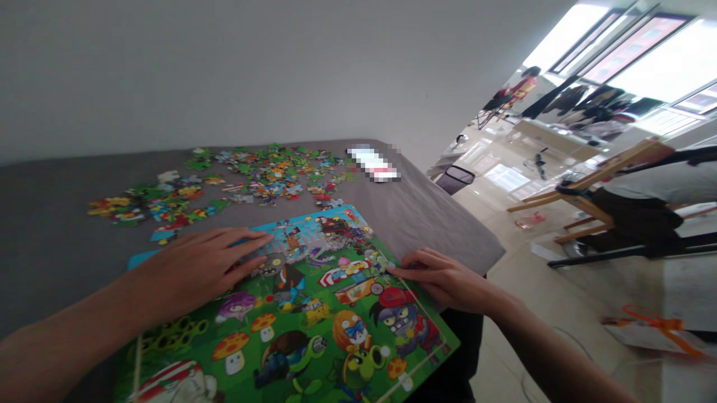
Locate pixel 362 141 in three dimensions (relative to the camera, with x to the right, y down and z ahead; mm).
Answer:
(-4, -227, 502)

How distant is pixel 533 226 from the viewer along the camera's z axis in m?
1.36

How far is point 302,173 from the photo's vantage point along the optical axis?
14.71 inches

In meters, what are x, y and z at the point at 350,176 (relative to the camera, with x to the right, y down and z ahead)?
(-0.029, -0.078, 0.404)

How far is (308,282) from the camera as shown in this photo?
0.766 feet

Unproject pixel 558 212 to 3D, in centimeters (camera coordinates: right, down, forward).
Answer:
(170.6, 11.9, 157.1)

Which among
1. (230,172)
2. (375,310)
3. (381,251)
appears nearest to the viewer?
(375,310)

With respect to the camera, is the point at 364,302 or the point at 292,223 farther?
the point at 292,223

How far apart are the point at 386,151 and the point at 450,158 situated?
1.08 metres

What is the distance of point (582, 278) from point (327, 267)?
177.8 cm

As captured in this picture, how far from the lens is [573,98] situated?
2.81 metres

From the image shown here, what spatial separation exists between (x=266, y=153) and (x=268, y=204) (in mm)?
172

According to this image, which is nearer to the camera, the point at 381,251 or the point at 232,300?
the point at 232,300

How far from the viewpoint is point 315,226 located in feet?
0.97

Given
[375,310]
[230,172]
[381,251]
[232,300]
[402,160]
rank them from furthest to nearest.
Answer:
[402,160], [230,172], [381,251], [375,310], [232,300]

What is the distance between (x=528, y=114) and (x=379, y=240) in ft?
16.35

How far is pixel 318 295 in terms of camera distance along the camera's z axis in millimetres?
226

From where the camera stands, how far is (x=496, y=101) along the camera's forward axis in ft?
9.14

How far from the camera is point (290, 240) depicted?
0.884 feet

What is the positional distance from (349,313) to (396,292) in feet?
0.23

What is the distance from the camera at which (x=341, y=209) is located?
33.5 centimetres

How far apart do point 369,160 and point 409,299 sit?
15.08 inches

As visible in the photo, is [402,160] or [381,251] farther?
[402,160]
